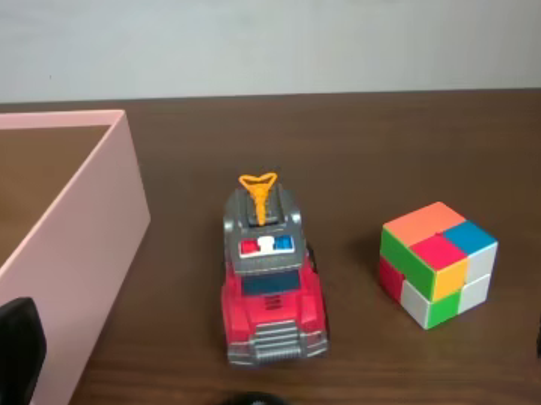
Exceeds 4 inches in width: the coloured cube?
[a] No
[b] Yes
-> [a] No
Can you measure the toy fire truck at (275, 313) to the coloured cube at (439, 252)?
[a] 4 inches
[b] 9 inches
-> [a] 4 inches
